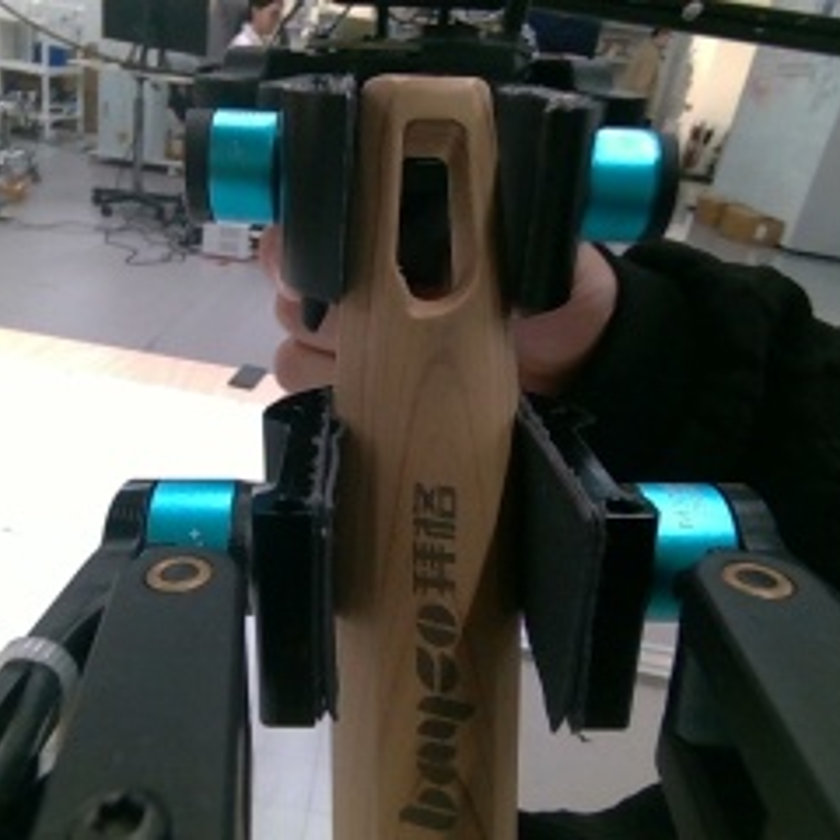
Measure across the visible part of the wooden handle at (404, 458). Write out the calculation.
Actual size ≈ 1.8 cm
Edge pixels: (344, 458), (509, 458)
Size in pixels = 509 − 344 = 165 px
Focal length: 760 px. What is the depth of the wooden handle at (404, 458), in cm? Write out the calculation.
Depth = focal length × actual size / size in pixels = 760 × 1.8 / 165 = 8.3 cm
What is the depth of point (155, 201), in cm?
385.8
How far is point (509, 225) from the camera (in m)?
0.087
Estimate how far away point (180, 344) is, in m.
2.382
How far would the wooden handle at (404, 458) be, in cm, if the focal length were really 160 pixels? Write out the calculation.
Depth = focal length × actual size / size in pixels = 160 × 1.8 / 165 = 1.7 cm
